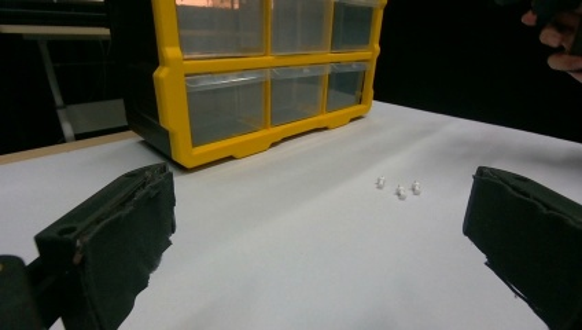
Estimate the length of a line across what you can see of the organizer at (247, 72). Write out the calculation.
Physical span ≈ 40.8 cm
Edges: (122, 83), (372, 83)
Apparent span = 372 - 122 = 250 px
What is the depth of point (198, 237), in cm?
24.1
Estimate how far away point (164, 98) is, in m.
0.290
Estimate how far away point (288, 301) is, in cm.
18.9
